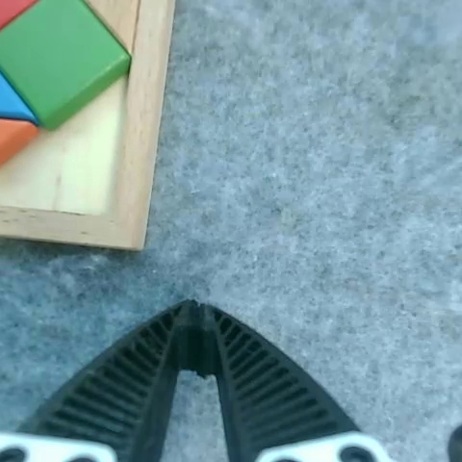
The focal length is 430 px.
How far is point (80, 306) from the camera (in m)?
0.14
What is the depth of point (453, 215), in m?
0.14
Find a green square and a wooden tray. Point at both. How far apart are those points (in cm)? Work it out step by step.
Green square: at (58, 55), depth: about 13.8 cm
Wooden tray: at (77, 188), depth: about 14.1 cm
Difference in the image plane: about 4.2 cm
Depth difference = 14.1 - 13.8 = 0.3 cm
Total distance = sqrt(difference in the image plane^2 + depth difference^2) = sqrt(4.2^2 + 0.3^2) = 4.2 cm
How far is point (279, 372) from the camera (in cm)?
9.1
